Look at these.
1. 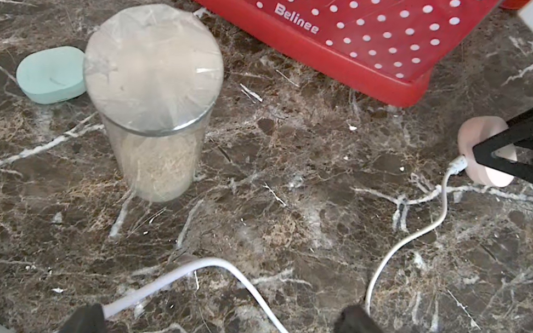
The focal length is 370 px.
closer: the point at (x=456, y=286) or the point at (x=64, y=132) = The point at (x=64, y=132)
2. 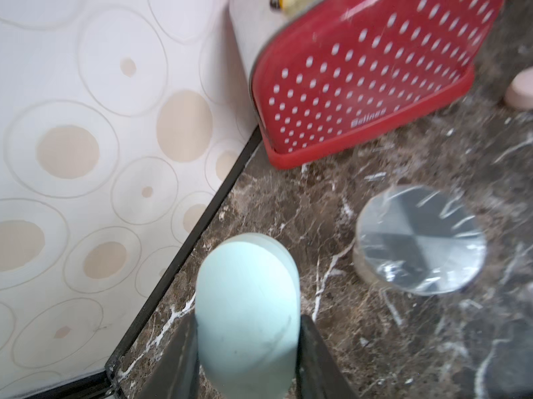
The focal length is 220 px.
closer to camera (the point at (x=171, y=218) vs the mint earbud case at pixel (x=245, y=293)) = The mint earbud case at pixel (x=245, y=293)
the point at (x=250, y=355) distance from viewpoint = 82 mm
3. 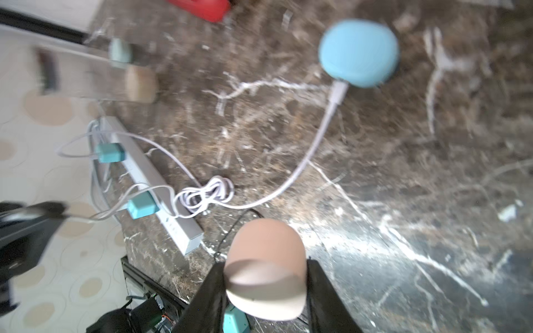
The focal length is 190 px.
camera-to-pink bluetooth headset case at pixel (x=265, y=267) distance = 77 mm
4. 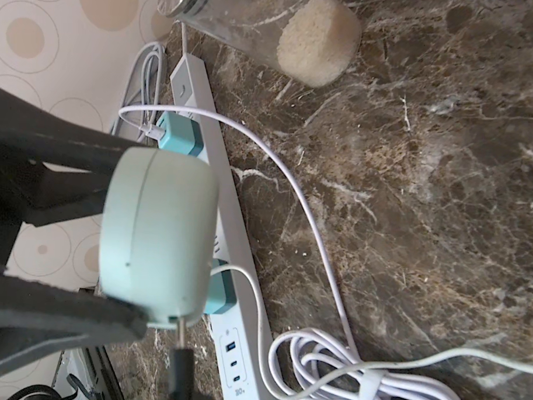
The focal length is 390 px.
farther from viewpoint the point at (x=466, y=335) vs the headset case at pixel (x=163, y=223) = The point at (x=466, y=335)
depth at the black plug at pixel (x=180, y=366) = 91 mm
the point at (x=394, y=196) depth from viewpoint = 293 mm
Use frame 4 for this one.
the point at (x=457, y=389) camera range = 243 mm
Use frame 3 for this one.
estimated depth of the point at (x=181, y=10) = 295 mm
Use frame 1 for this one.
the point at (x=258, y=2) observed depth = 329 mm
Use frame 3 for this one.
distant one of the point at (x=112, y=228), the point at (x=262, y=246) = The point at (x=112, y=228)
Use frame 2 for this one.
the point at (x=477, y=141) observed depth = 307 mm
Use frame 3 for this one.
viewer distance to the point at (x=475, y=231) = 139 mm
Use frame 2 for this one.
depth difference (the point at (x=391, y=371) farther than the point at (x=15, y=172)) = 64 mm
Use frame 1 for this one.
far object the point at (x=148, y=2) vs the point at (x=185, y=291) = The point at (x=148, y=2)
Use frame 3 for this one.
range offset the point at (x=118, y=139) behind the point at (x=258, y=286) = 370 mm
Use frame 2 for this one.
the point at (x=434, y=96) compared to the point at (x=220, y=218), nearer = The point at (x=434, y=96)
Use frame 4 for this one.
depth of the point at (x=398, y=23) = 319 mm
